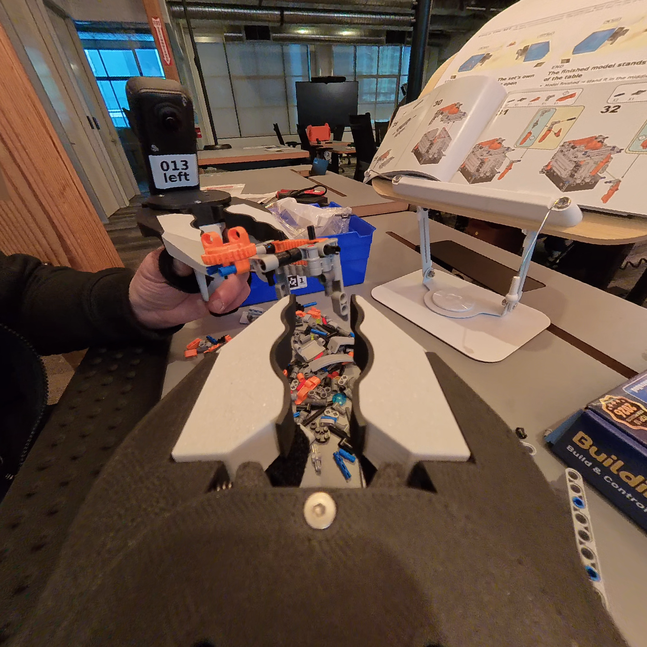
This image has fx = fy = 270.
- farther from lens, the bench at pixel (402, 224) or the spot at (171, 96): The bench at pixel (402, 224)
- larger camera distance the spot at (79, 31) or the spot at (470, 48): The spot at (79, 31)
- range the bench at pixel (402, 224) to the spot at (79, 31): 6.89 meters
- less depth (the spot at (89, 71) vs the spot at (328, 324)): The spot at (328, 324)
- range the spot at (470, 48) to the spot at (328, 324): 0.43 meters
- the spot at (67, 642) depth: 0.04 meters
